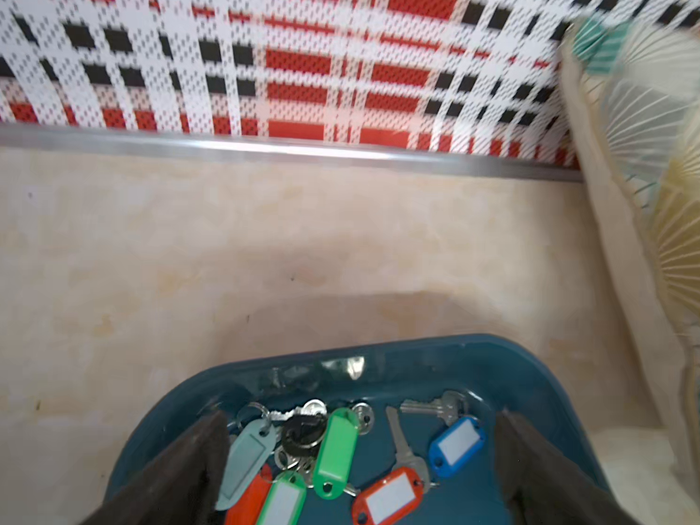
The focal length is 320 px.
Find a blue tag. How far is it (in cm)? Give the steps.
Location: (454, 447)
Opposite edges: (431, 467), (480, 427)
Apparent span = sqrt((480 - 431)^2 + (467 - 427)^2) = 63 px
Actual span: about 4.5 cm
Distance from the camera = focal length * actual span / apparent span = 320 * 4.5 / 63 = 22.9 cm
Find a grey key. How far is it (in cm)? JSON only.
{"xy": [448, 407], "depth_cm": 23.9}
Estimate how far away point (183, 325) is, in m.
0.237
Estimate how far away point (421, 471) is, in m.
0.214
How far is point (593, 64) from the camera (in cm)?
32.7
